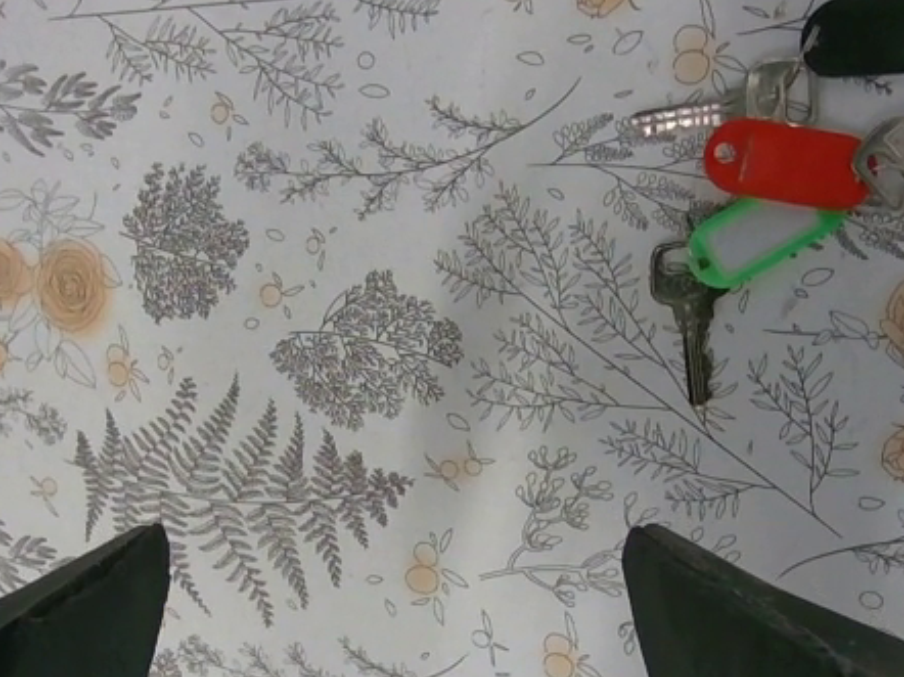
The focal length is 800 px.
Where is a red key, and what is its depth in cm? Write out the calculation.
Location: (765, 160)
Endpoints: (707, 149), (858, 176)
Size in the image = √((858 - 707)² + (176 - 149)²) = 153 px
Real size ≈ 4.3 cm
Depth = focal length · real size / size in the image = 800 · 4.3 / 153 = 22.5 cm
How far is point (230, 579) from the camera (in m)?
0.330
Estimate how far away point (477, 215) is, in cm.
27.4
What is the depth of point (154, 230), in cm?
32.1
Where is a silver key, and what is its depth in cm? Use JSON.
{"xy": [900, 160], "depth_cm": 22.5}
